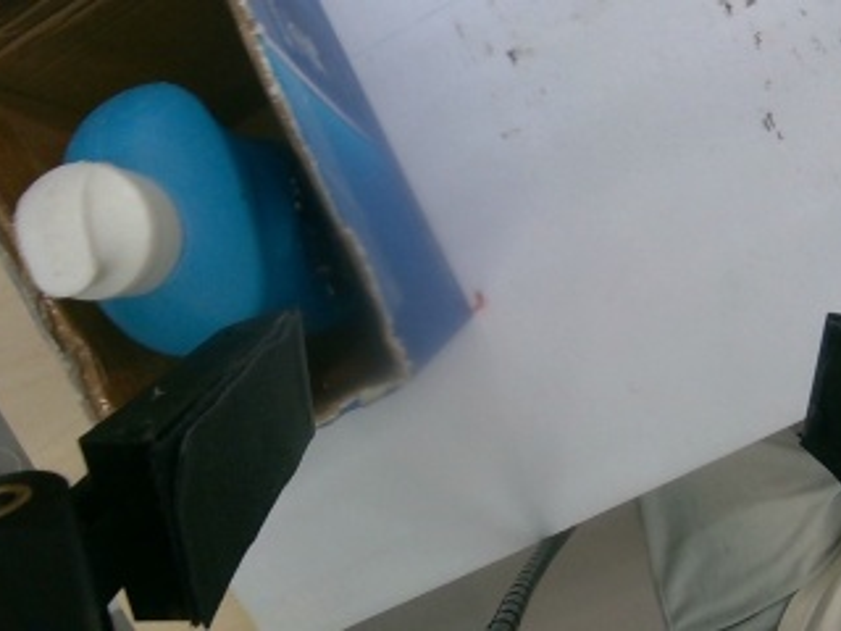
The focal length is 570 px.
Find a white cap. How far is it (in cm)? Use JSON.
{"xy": [98, 224], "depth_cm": 12.8}
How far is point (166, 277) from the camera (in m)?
0.147
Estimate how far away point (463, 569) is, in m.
0.348
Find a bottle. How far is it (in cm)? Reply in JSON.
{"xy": [164, 227], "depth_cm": 14.0}
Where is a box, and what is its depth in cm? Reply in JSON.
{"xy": [48, 56], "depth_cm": 18.7}
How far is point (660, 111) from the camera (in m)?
0.312
